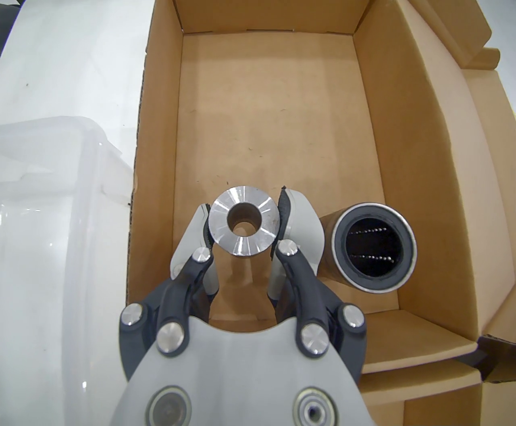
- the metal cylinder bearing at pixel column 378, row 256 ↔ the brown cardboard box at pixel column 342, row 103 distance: 16 cm
